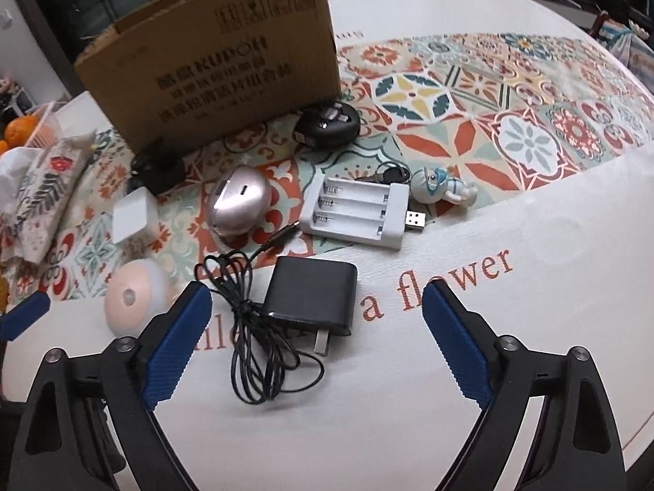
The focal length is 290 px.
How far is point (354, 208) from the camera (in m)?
0.208
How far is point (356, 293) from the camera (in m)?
0.179
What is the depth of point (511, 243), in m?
0.175
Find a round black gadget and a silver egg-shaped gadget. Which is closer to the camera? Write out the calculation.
Round black gadget: pixel (328, 125), depth: about 23.4 cm
Silver egg-shaped gadget: pixel (239, 207), depth: about 20.0 cm
Depths: 20.0 < 23.4
Closer: silver egg-shaped gadget
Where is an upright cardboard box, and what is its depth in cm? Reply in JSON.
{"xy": [213, 64], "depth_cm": 21.5}
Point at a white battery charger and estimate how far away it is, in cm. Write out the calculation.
Location: (356, 212)
Edge pixels: (304, 200), (424, 220)
Size in pixels = sqrt((424 - 304)^2 + (220 - 200)^2) = 122 px
True size: about 8.7 cm
Depth = focal length * true size / size in pixels = 290 * 8.7 / 122 = 20.7 cm
